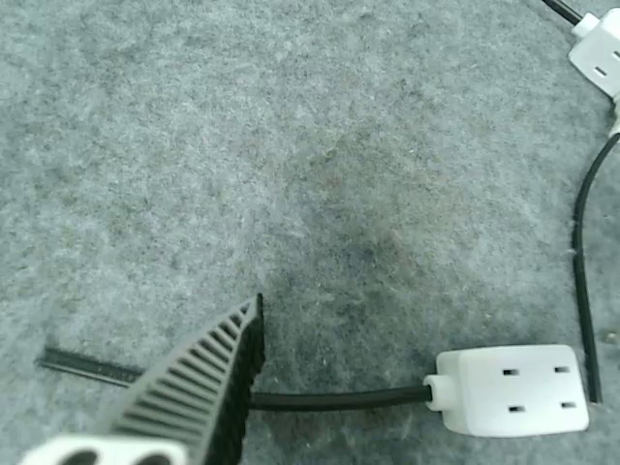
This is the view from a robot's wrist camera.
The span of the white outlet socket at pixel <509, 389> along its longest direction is 5.6 centimeters.
